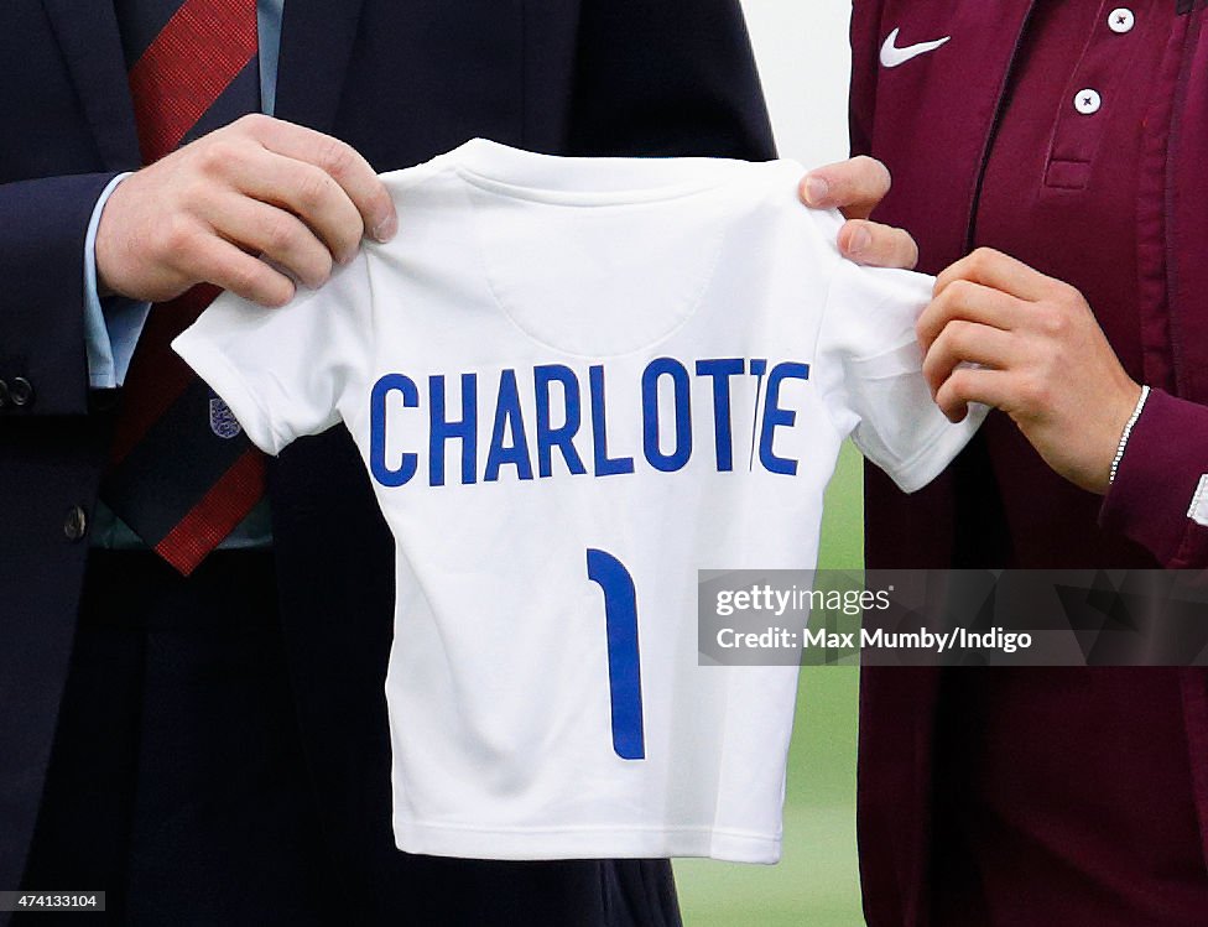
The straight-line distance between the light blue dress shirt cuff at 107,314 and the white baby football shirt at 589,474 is twenty-five centimetres.
